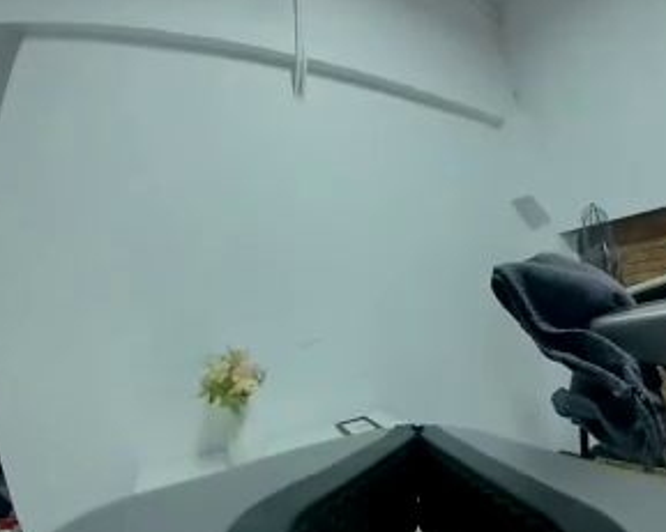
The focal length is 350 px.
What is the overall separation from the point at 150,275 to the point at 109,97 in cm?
59.4

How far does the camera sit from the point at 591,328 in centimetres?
14.4

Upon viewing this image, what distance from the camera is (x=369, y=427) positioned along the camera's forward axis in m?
1.025

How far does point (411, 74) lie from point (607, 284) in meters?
1.654

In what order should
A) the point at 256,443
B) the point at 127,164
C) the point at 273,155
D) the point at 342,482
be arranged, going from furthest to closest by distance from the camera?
the point at 273,155, the point at 127,164, the point at 256,443, the point at 342,482

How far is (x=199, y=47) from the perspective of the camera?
115.4cm

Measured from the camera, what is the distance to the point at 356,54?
1.377 metres

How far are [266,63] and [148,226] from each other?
754mm

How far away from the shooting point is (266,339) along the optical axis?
112.6 centimetres

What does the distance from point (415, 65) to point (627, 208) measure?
1.288m

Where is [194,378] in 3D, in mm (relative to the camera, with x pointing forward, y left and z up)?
(1021, 422, -334)

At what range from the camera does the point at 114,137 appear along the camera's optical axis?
3.330ft

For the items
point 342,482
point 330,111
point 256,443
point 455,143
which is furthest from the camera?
point 455,143

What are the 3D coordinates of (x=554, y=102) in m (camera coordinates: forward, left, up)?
(1.643, -1.247, 0.978)

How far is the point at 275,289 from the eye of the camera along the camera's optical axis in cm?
116.4

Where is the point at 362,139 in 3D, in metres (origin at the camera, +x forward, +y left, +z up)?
(1.395, -0.112, 0.527)

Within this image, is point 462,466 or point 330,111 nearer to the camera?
point 462,466

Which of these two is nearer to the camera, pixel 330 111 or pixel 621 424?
pixel 621 424

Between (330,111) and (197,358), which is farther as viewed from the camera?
(330,111)

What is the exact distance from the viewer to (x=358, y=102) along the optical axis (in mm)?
1414

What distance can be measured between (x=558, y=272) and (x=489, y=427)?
1623 mm

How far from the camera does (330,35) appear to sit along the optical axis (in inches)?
52.67

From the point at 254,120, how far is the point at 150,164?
1.263ft
